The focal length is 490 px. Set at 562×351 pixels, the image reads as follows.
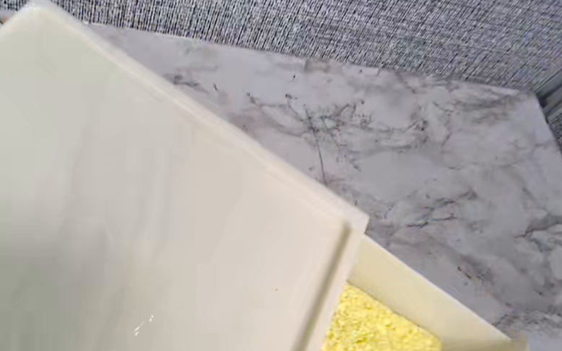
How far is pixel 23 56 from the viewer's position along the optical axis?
0.693ft

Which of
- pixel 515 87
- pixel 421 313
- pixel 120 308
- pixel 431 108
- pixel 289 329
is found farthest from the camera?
pixel 515 87

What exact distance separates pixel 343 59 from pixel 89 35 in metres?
0.511

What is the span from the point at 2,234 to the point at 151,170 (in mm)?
72

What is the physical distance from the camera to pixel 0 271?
0.158 metres

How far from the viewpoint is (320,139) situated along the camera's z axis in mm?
606

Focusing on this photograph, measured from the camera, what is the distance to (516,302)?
2.015 ft

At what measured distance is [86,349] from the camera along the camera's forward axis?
16.0cm

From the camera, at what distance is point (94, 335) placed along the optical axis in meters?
0.164

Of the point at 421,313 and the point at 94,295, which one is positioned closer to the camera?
the point at 94,295

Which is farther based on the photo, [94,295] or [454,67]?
[454,67]

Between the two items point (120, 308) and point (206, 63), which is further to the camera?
point (206, 63)

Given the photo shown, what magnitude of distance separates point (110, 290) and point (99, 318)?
12 millimetres

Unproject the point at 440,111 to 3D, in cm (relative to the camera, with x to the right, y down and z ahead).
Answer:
(19.0, -6.8, 73.5)

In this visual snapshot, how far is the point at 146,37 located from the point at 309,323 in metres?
0.443

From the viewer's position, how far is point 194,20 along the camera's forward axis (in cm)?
60.5

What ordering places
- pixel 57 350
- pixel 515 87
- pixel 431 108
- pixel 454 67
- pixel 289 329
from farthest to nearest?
pixel 515 87, pixel 454 67, pixel 431 108, pixel 289 329, pixel 57 350

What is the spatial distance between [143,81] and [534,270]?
1.844ft

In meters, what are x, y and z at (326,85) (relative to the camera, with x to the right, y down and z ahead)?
(0.045, -0.095, 0.649)

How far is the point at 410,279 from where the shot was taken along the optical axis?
0.280 meters

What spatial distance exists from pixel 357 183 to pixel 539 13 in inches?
12.55

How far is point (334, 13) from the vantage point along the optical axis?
660 mm

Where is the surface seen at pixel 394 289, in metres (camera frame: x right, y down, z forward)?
(0.058, 0.060, 0.286)
